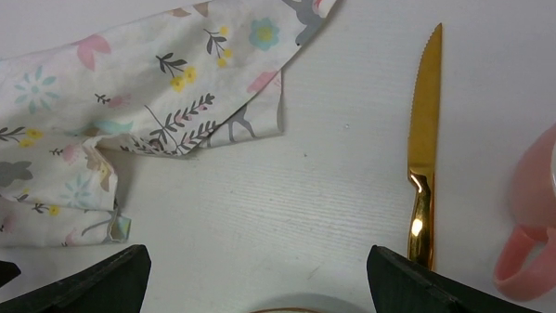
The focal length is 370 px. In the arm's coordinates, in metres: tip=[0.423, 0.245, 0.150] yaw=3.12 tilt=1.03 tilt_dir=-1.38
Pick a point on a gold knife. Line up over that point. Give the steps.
Gold knife: pixel (422, 148)
Going straight down, the gripper lands at: (320, 252)
Offset right in the image ≈ 0.076 m
Offset up in the image ≈ 0.075 m
Image right, in the arm's axes = (cos(yaw), sin(yaw)) = (cos(3.12), sin(3.12)) = (-1.000, 0.022)
Image up, in the arm's axes = (-sin(yaw), cos(yaw)) = (-0.022, -1.000)
Move = offset right * image right + offset up * image up = 0.076 * (-1.000, 0.022) + 0.075 * (-0.022, -1.000) = (-0.078, -0.073) m
Goal = tip + move = (0.423, 0.245) + (-0.078, -0.073) = (0.345, 0.172) m
Distance to move = sqrt((-0.078)^2 + (-0.073)^2) = 0.107 m
Lined up before moving (within 0.02 m)? 0.107 >= 0.02, so no
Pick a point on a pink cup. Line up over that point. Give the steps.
Pink cup: pixel (527, 223)
Going straight down, the gripper lands at: (320, 252)
Offset right in the image ≈ 0.124 m
Offset up in the image ≈ 0.016 m
Image right, in the arm's axes = (cos(yaw), sin(yaw)) = (cos(3.12), sin(3.12)) = (-1.000, 0.022)
Image up, in the arm's axes = (-sin(yaw), cos(yaw)) = (-0.022, -1.000)
Move = offset right * image right + offset up * image up = 0.124 * (-1.000, 0.022) + 0.016 * (-0.022, -1.000) = (-0.124, -0.013) m
Goal = tip + move = (0.423, 0.245) + (-0.124, -0.013) = (0.299, 0.232) m
Distance to move = sqrt((-0.124)^2 + (-0.013)^2) = 0.125 m
Lined up before moving (within 0.02 m)? 0.125 >= 0.02, so no
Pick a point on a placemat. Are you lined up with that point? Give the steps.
Placemat: pixel (119, 139)
Going straight down, the gripper lands at: (320, 252)
Offset right in the image ≈ -0.192 m
Offset up in the image ≈ 0.109 m
Image right, in the arm's axes = (cos(yaw), sin(yaw)) = (cos(3.12), sin(3.12)) = (-1.000, 0.022)
Image up, in the arm's axes = (-sin(yaw), cos(yaw)) = (-0.022, -1.000)
Move = offset right * image right + offset up * image up = -0.192 * (-1.000, 0.022) + 0.109 * (-0.022, -1.000) = (0.190, -0.113) m
Goal = tip + move = (0.423, 0.245) + (0.190, -0.113) = (0.613, 0.132) m
Distance to move = sqrt(0.190^2 + (-0.113)^2) = 0.221 m
Lined up (within 0.02 m)? 0.221 >= 0.02, so no
